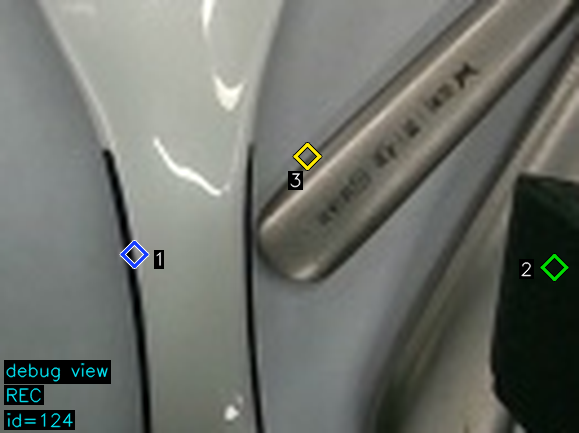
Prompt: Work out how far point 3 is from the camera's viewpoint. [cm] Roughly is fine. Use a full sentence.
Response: From the lens, point 3 is about 14 centimetres away.

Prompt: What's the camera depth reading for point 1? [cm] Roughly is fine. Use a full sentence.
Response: Point 1 lies at roughly 13 centimetres from the camera.

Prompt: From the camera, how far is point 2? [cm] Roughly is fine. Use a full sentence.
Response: The range from the camera to point 2 is 9 centimetres.

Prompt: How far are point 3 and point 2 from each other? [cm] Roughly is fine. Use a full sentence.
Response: Between point 3 and point 2, the distance is 5 centimetres.

